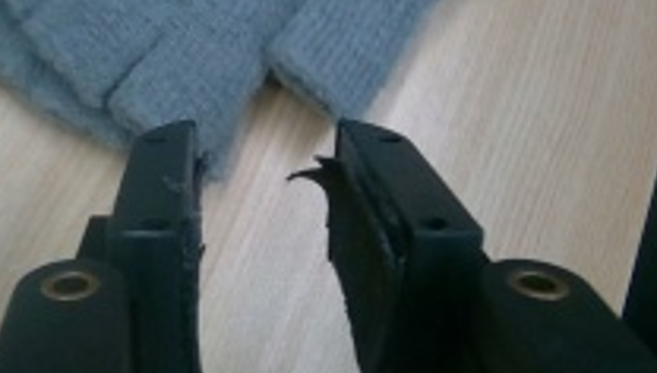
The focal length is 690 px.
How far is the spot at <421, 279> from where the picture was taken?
The camera is 8.2 cm from the spot at <421, 279>.
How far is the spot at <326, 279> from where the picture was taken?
The camera is 17.3 cm from the spot at <326, 279>.
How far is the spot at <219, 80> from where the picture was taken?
The camera is 16.5 cm from the spot at <219, 80>.
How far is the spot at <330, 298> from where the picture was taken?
The camera is 17.2 cm from the spot at <330, 298>.
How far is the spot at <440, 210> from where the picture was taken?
The camera is 8.6 cm from the spot at <440, 210>.
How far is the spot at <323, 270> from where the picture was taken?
The camera is 17.3 cm from the spot at <323, 270>.
